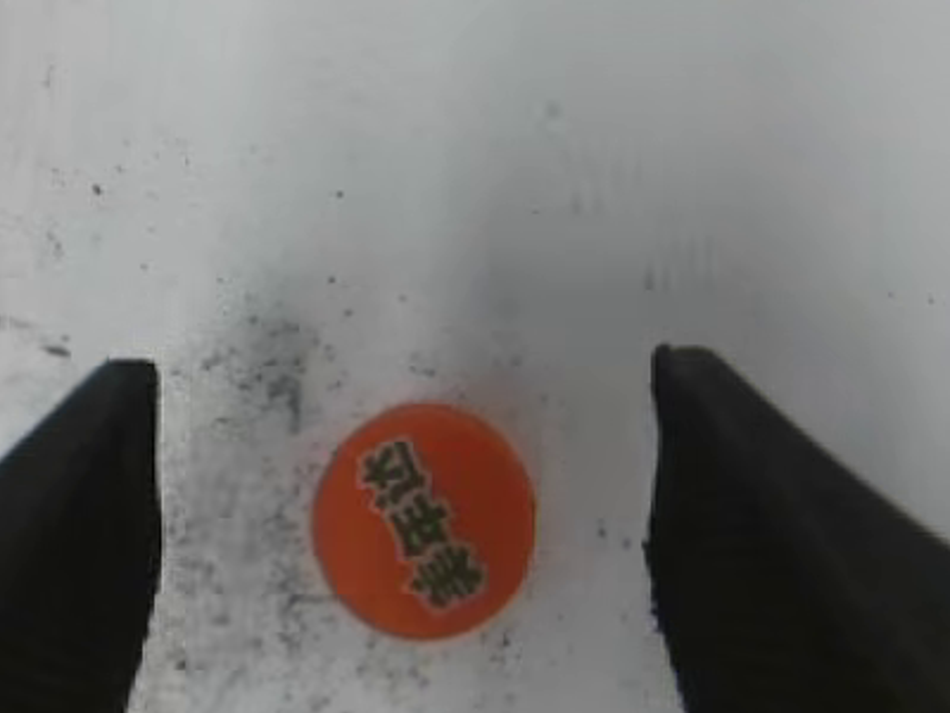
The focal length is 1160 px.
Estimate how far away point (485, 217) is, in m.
0.163
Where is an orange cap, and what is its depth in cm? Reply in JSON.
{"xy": [426, 495], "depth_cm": 14.7}
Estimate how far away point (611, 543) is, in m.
0.155
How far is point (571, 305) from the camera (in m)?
0.160
